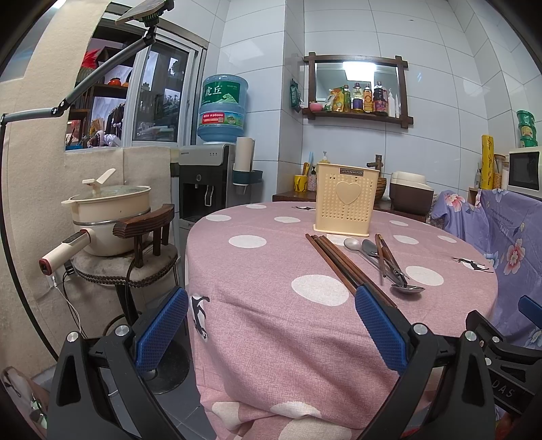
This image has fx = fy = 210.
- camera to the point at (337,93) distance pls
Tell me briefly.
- Depth: 113.8 cm.
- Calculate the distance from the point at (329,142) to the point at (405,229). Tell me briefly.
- 100.2 cm
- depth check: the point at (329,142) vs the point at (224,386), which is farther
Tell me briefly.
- Looks like the point at (329,142).
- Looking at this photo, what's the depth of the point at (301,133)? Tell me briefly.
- 136.7 cm or so.
